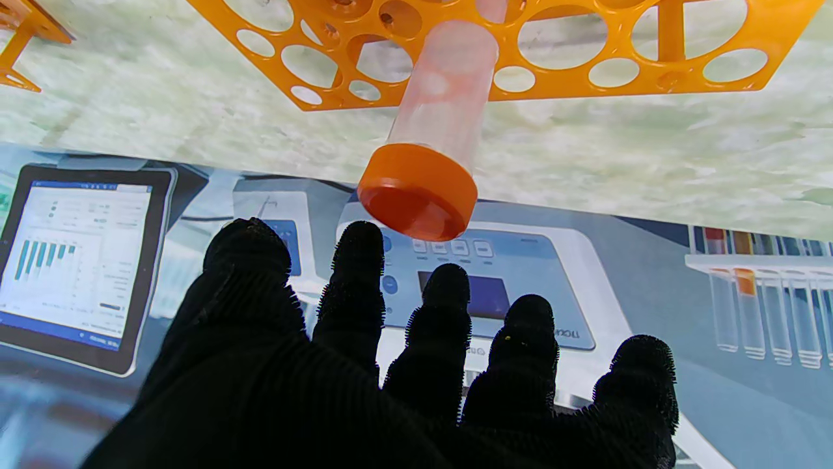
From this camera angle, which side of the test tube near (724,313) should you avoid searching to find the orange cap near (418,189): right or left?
Right
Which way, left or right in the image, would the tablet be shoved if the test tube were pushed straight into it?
Left
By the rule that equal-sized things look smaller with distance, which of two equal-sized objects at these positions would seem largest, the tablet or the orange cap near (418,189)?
The orange cap
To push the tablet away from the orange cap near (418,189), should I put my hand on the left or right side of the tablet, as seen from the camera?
Right
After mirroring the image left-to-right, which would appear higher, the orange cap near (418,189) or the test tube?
The orange cap
